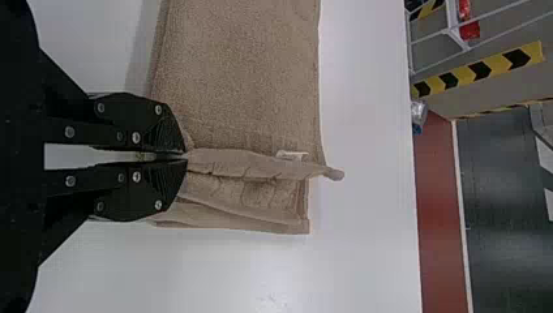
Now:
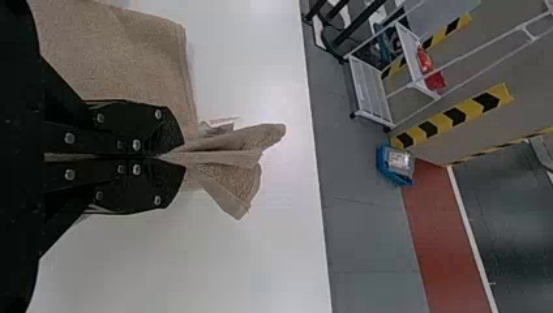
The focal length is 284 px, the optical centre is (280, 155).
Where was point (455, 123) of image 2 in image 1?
[478, 77]
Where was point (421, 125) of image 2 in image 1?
[443, 76]
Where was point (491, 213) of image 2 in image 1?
[480, 169]
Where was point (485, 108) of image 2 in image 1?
[513, 66]
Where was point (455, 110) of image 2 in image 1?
[482, 64]
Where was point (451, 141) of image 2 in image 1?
[468, 96]
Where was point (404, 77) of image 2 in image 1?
[438, 22]
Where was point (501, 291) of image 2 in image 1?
[473, 236]
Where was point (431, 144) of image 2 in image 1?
[446, 96]
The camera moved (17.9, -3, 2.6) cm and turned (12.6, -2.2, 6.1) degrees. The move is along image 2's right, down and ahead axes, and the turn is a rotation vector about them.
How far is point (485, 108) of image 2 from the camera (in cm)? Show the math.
Match in image 1: (513, 66)
Lens distortion: small
Corrected for the turn = (513, 66) rotated by (-12.6, 2.2, -6.1) degrees = (511, 105)
Disparity in x = 511 − 485 = 26 px
Pixels from centre = 511 − 280 = 231 px
Depth = (focal length × move right − pixels from centre × move ahead) ÷ disparity = (284 × 17.9 − 231 × 2.6) ÷ 26 = (5083.6 − 600.6) ÷ 26 = 4483 ÷ 26 = 172.4 cm
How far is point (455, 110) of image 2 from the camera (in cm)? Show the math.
Match in image 1: (482, 64)
Lens distortion: small
Corrected for the turn = (482, 64) rotated by (-12.6, 2.2, -6.1) degrees = (480, 107)
Disparity in x = 480 − 455 = 25 px
Pixels from centre = 480 − 280 = 200 px
Depth = (focal length × move right − pixels from centre × move ahead) ÷ disparity = (284 × 17.9 − 200 × 2.6) ÷ 25 = (5083.6 − 520) ÷ 25 = 4563.6 ÷ 25 = 182.5 cm
